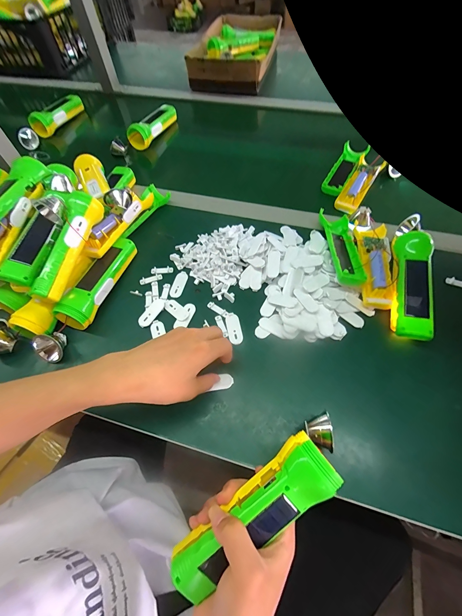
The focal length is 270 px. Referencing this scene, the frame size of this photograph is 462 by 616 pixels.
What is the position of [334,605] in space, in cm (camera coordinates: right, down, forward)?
(15.0, 43.1, 38.4)

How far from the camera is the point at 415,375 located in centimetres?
36.4

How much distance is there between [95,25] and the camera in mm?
723

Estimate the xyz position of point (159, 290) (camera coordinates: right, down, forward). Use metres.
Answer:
(-0.116, -0.029, 0.430)

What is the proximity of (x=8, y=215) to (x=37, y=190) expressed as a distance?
0.204 feet

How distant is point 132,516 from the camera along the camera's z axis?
1.220ft

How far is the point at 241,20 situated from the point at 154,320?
4.331 feet

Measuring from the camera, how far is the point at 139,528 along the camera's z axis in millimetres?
359

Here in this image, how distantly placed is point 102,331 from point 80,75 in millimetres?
1227

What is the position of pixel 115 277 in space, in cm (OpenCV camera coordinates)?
(-18.9, -4.9, 43.1)

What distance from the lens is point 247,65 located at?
744mm

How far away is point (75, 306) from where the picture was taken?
14.83 inches

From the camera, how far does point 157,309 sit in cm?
41.0

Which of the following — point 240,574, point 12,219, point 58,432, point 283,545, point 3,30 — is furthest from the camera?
point 3,30

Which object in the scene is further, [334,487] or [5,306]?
[5,306]

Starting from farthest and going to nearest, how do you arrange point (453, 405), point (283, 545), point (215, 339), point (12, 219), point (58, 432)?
point (58, 432) > point (12, 219) > point (453, 405) > point (215, 339) > point (283, 545)

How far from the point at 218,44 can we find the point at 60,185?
742 millimetres

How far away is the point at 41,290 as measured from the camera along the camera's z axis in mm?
344

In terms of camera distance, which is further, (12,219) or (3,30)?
(3,30)

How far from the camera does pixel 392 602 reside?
76.5cm

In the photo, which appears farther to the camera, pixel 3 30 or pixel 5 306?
pixel 3 30

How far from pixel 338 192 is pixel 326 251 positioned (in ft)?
0.65

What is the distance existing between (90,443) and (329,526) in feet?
1.46
